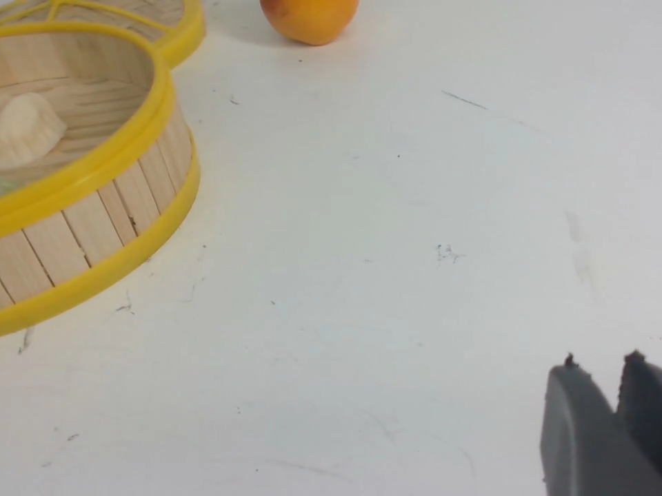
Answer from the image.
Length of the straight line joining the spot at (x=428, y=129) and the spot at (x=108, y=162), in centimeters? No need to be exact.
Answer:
The straight-line distance between the spot at (x=428, y=129) and the spot at (x=108, y=162) is 20 cm.
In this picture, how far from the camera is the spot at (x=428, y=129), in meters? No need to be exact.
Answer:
The spot at (x=428, y=129) is at a depth of 0.40 m.
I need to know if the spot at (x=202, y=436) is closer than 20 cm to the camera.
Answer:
no
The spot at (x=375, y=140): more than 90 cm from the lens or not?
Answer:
no
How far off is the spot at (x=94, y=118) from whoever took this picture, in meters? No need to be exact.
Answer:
From the viewpoint of this photo, the spot at (x=94, y=118) is 0.40 m away.
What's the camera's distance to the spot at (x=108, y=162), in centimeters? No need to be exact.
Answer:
The distance between the lens and the spot at (x=108, y=162) is 30 cm.
